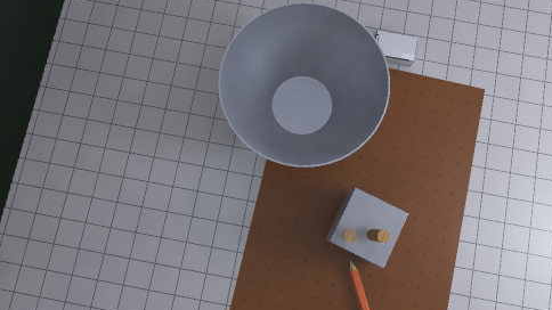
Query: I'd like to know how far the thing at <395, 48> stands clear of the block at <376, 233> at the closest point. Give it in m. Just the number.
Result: 0.176
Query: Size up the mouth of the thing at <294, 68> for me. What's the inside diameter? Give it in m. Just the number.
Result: 0.180
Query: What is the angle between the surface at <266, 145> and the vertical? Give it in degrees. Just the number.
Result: 27
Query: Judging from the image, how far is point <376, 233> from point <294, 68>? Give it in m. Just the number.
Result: 0.240
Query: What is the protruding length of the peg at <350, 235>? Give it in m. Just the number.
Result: 0.009
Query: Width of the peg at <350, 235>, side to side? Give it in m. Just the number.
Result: 0.015
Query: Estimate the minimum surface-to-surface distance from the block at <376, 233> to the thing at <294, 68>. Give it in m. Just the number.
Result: 0.044
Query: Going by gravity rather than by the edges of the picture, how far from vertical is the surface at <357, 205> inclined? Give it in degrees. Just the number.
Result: 90
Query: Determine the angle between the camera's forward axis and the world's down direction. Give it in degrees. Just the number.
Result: 9
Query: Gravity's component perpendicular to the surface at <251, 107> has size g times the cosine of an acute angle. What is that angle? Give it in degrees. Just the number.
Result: 57
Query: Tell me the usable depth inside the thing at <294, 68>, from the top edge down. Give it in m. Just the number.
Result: 0.092
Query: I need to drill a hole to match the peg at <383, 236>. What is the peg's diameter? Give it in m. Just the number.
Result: 0.013
